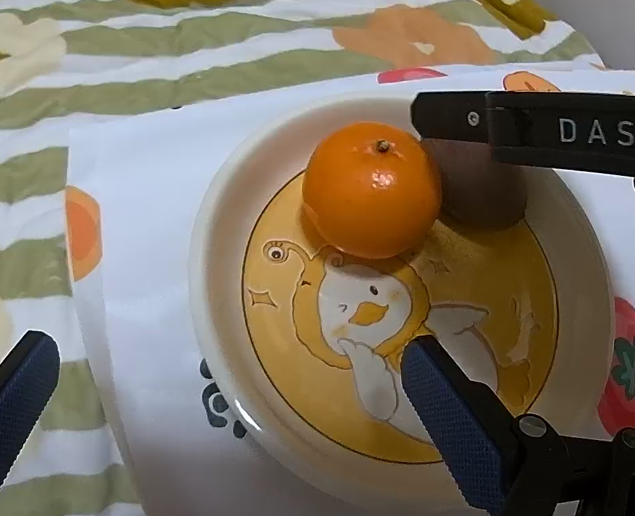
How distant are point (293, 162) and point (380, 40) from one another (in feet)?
1.650

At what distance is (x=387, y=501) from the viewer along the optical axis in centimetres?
11.9

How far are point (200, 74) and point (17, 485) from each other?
579 mm

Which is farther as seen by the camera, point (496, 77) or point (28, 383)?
point (496, 77)

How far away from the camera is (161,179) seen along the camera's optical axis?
8.16 inches

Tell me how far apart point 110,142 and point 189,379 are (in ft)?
0.507

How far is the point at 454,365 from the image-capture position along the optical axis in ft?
0.335

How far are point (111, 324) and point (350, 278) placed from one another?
0.350 feet

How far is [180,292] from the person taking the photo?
6.99 inches

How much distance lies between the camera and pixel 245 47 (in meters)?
0.555

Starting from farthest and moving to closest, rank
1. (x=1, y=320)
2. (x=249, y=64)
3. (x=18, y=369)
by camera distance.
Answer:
(x=249, y=64) > (x=1, y=320) > (x=18, y=369)

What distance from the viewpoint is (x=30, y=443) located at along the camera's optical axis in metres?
0.324

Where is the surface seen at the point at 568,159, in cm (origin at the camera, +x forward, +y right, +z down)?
(9.7, 7.0, -2.4)

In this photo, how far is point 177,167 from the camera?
21.3cm

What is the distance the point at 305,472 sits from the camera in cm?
12.1

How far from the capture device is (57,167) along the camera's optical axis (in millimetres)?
423

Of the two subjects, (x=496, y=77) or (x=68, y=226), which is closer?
(x=68, y=226)

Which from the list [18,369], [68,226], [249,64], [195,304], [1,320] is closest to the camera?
[18,369]

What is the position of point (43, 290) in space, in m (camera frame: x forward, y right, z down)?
(0.362, -0.277, 0.039)

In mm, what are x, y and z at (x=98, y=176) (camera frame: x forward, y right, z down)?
(204, -119, -44)

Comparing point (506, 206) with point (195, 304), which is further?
point (506, 206)

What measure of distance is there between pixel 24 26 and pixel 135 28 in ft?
0.740

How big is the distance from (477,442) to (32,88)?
25.38 inches
